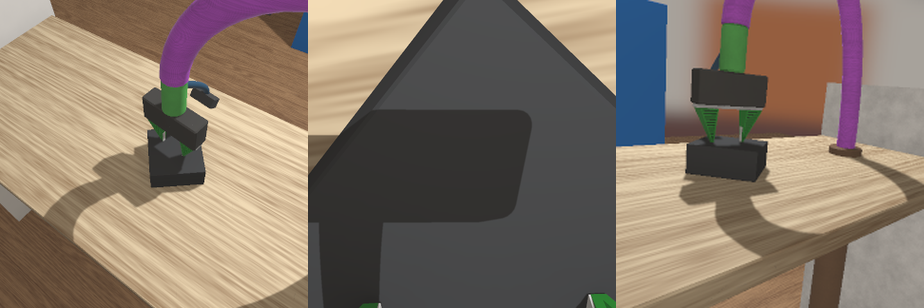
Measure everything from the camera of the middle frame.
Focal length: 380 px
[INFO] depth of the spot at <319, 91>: 13.2 centimetres
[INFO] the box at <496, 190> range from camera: 8.6 centimetres
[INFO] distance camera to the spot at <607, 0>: 11.5 centimetres
